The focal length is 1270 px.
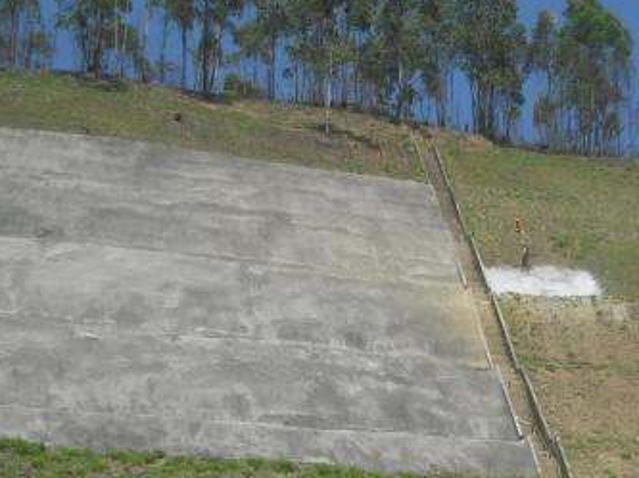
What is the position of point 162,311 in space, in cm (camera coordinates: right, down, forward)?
(-586, 278, 4886)

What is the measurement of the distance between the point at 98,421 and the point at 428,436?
10854 millimetres

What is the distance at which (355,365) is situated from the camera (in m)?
46.9

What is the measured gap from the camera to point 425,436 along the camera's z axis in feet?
141

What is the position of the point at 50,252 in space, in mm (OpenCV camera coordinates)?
(-10677, 611, 53002)

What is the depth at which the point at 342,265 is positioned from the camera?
56.7 m

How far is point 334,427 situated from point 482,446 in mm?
5088

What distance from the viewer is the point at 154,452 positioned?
39671 mm

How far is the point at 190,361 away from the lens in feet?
149

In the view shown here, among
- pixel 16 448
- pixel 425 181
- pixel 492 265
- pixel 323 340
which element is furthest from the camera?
pixel 425 181

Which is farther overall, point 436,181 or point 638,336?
point 436,181

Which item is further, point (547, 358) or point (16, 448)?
point (547, 358)

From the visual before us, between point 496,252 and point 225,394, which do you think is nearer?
point 225,394

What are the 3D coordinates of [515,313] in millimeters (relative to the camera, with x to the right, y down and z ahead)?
(8632, 3280, 55713)

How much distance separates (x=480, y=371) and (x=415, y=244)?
47.1 ft

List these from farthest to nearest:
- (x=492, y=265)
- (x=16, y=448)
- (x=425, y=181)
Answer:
1. (x=425, y=181)
2. (x=492, y=265)
3. (x=16, y=448)

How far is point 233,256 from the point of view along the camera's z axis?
2191 inches

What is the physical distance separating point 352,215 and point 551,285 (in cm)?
1093

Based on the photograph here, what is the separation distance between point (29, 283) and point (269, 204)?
16589 millimetres

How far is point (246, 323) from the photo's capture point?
49.0 meters

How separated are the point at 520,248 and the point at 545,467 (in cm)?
2317

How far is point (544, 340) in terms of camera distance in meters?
53.3

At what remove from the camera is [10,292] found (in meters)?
48.7
